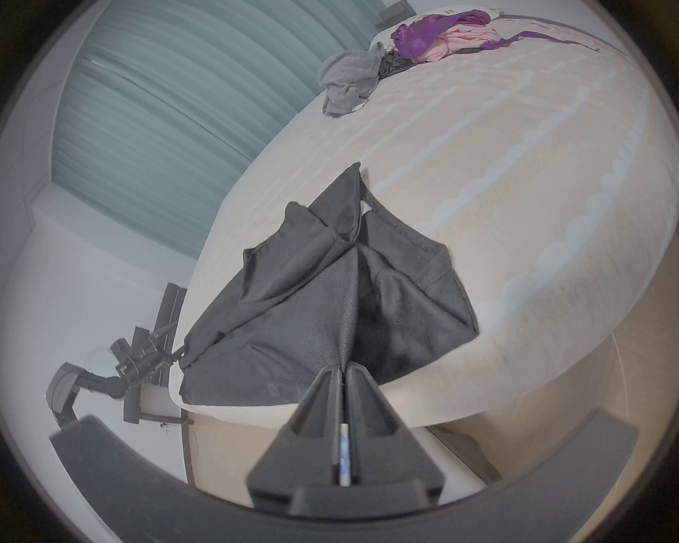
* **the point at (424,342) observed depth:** 9.5 cm
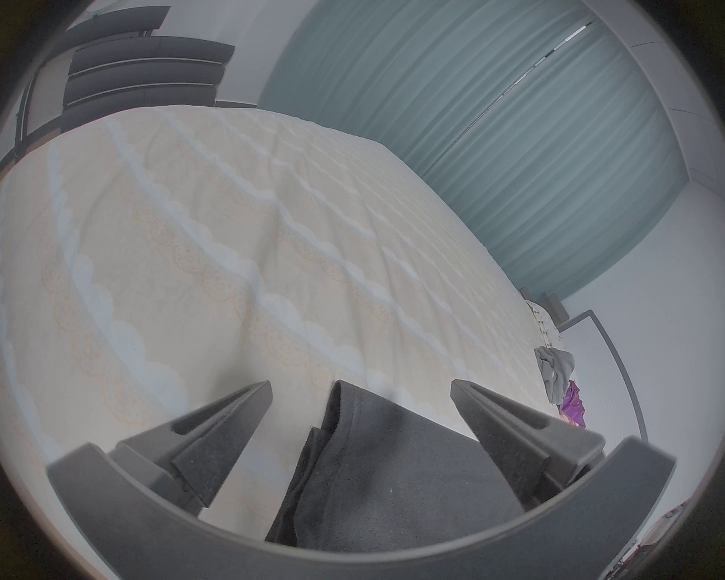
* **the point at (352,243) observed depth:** 20.4 cm
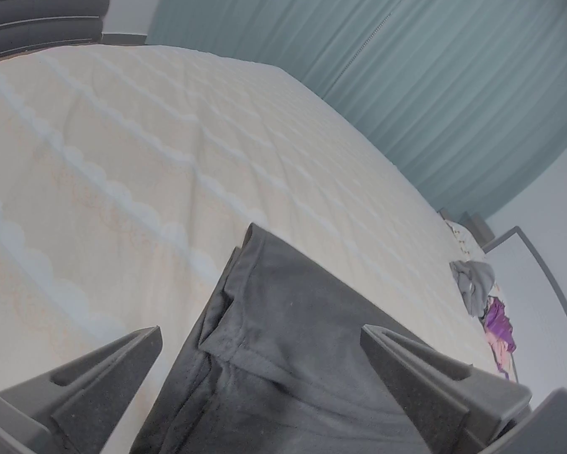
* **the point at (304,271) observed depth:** 19.5 cm
